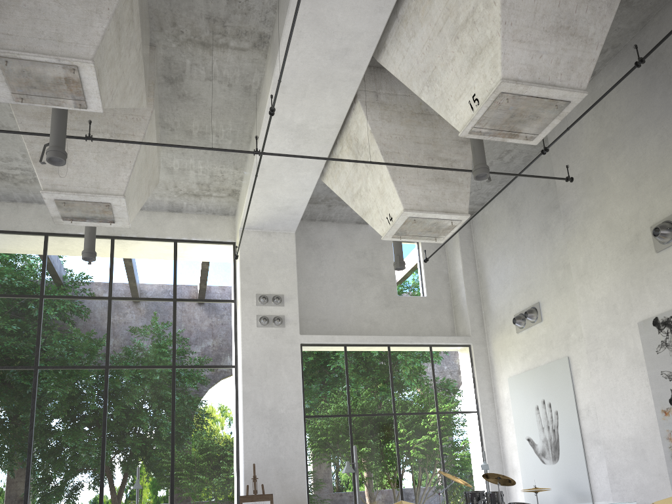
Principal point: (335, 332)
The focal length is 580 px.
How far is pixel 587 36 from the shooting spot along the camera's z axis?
675 cm

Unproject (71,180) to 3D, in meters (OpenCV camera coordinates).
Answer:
(-3.84, -2.21, 8.37)

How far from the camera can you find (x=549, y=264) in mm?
12640

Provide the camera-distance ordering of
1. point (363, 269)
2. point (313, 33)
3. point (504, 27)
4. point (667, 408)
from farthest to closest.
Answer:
1. point (363, 269)
2. point (667, 408)
3. point (313, 33)
4. point (504, 27)

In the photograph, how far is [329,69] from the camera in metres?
9.00

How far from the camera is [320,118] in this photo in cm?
1019

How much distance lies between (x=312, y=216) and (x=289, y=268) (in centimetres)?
201

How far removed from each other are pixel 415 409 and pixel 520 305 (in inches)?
779

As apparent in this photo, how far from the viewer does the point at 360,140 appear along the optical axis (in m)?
10.2

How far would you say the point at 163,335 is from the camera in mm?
30201

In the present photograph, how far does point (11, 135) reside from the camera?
11328mm

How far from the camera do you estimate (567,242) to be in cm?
1137

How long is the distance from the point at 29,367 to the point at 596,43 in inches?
488

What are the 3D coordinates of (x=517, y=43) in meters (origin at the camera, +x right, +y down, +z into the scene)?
(2.08, -3.30, 6.60)

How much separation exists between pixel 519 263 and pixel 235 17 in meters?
8.33

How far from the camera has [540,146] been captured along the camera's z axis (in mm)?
12820

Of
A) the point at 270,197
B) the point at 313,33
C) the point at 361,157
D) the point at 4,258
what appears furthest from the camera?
the point at 4,258

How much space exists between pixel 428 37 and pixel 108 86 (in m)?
4.17

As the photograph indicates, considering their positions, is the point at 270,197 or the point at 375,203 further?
the point at 270,197

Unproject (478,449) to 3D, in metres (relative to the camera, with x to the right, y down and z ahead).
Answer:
(8.32, 6.86, 33.59)

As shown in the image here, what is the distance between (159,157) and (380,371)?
24.5 meters

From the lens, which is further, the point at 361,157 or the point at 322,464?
the point at 322,464

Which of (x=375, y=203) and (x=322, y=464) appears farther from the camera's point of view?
(x=322, y=464)
